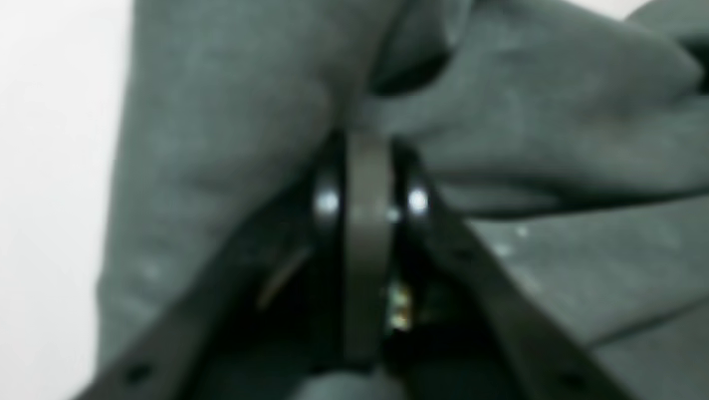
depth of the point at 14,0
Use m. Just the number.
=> 0.111
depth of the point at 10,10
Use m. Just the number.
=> 0.110
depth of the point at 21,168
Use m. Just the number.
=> 0.110
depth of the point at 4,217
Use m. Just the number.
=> 0.108
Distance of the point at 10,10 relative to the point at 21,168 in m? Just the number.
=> 0.032
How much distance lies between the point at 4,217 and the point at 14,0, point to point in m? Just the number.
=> 0.045
